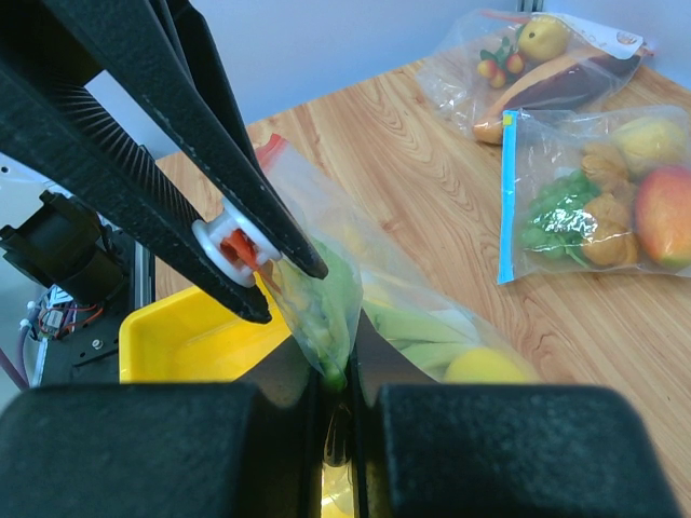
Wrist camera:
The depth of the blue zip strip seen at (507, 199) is 432 mm.
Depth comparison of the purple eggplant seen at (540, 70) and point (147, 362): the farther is the purple eggplant seen at (540, 70).
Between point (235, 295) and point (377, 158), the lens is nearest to point (235, 295).
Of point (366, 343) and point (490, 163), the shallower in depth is point (366, 343).
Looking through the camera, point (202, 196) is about 598 mm away.
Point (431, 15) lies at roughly 699 mm from the camera.
